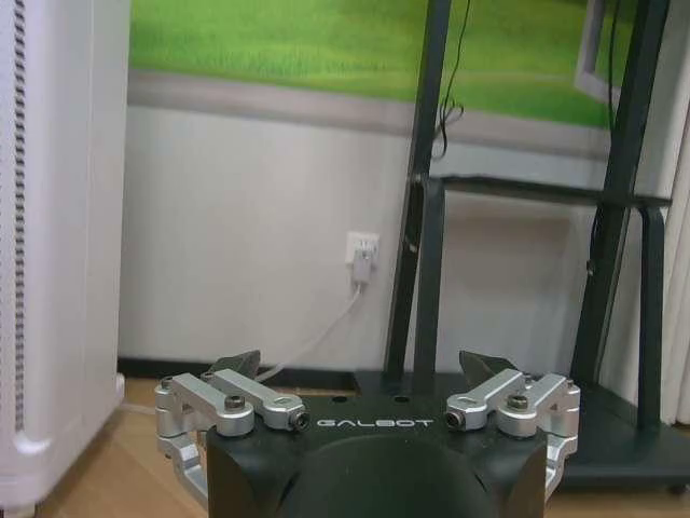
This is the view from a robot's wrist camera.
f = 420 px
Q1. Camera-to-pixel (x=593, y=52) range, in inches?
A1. 43.0 inches.

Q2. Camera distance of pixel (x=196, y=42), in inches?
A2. 39.0 inches.

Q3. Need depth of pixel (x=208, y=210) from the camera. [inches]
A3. 41.5 inches.

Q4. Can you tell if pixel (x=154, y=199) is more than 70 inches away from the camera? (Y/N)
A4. N.

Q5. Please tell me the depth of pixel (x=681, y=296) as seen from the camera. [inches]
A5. 41.4 inches.

